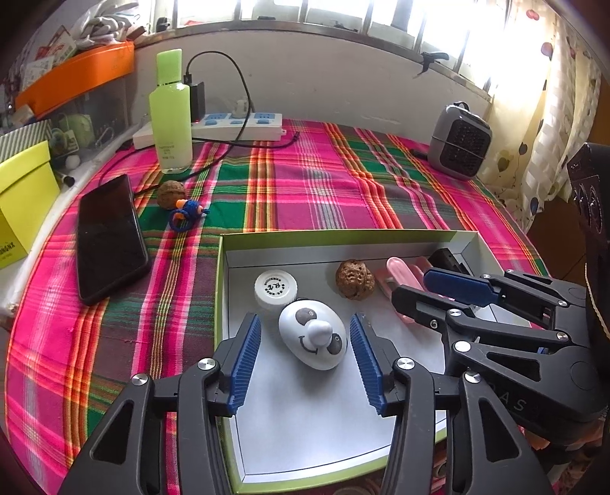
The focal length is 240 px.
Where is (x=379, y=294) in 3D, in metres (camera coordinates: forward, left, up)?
(0.172, -0.057, -0.028)

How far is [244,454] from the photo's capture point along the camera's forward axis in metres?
0.092

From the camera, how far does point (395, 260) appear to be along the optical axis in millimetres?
162

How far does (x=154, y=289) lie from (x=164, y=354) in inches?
2.07

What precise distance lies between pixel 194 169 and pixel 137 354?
0.738 feet

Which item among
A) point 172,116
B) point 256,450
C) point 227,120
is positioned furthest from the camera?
point 227,120

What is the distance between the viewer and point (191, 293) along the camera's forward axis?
15.2 centimetres

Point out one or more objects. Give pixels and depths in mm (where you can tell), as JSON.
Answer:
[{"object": "blue knitted toy", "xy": [187, 213], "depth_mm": 179}, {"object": "white round cap", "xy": [275, 288], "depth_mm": 142}, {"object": "black phone", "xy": [111, 236], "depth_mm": 158}, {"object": "yellow box", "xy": [23, 202]}, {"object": "small heater", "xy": [459, 141], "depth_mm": 304}, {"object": "green bottle", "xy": [170, 110], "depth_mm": 186}]

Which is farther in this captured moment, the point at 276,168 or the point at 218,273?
the point at 276,168

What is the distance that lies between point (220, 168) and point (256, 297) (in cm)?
18.9

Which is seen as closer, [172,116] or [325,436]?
[325,436]

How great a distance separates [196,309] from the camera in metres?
0.145

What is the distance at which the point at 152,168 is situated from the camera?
0.249 metres

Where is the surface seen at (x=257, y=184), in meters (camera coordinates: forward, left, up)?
(0.242, 0.052, 0.081)

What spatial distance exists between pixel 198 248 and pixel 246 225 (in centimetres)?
4.6

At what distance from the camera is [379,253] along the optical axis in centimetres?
18.5

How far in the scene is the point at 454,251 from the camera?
21.1 cm

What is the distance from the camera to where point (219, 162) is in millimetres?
264
